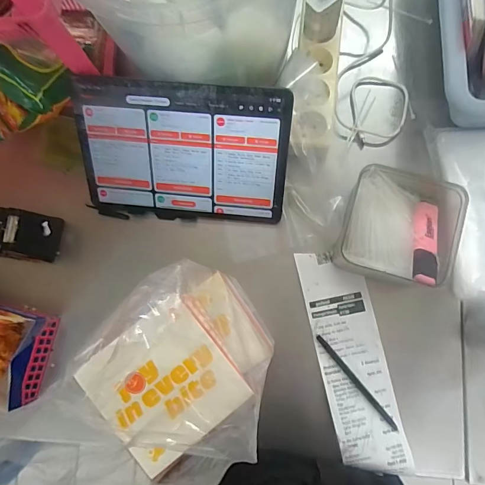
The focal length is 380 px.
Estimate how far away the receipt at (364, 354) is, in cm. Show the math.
Endpoints: (327, 261), (381, 470)
Actual size ≈ 25.9 cm
Apparent size = √((381 - 327)² + (470 - 261)²) = 216 px
Distance = focal length · actual size / apparent size = 380 · 25.9 / 216 = 45.6 cm
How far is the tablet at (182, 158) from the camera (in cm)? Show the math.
Endpoints: (80, 146), (288, 156)
Actual size ≈ 25.1 cm
Apparent size = √((288 - 80)² + (156 - 146)²) = 208 px
Distance = focal length · actual size / apparent size = 380 · 25.1 / 208 = 45.9 cm
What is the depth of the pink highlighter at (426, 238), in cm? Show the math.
Endpoints: (425, 202), (425, 284)
Actual size ≈ 9.1 cm
Apparent size = 284 - 202 = 82 px
Distance = focal length · actual size / apparent size = 380 · 9.1 / 82 = 42.2 cm
